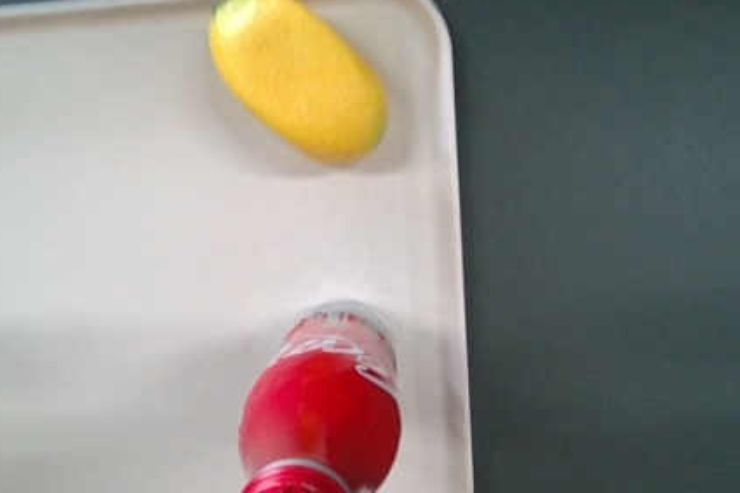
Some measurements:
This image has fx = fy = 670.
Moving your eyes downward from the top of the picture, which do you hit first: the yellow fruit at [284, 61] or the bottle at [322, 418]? The yellow fruit.
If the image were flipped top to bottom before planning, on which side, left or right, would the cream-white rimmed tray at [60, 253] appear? Left.
